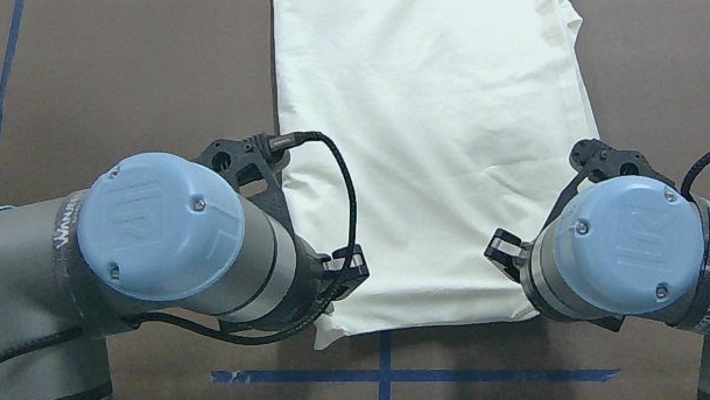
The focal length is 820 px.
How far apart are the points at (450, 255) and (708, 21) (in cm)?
38.6
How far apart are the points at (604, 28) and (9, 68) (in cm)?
63.5
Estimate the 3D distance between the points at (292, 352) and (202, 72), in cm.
30.2
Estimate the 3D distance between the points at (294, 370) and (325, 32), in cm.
34.0
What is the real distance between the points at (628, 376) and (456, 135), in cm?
27.9
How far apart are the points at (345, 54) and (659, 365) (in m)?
0.43
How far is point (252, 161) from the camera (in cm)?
60.0
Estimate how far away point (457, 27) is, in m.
0.88
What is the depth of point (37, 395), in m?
0.44
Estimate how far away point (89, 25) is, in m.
0.88
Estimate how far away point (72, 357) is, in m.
0.46
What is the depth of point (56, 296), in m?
0.45
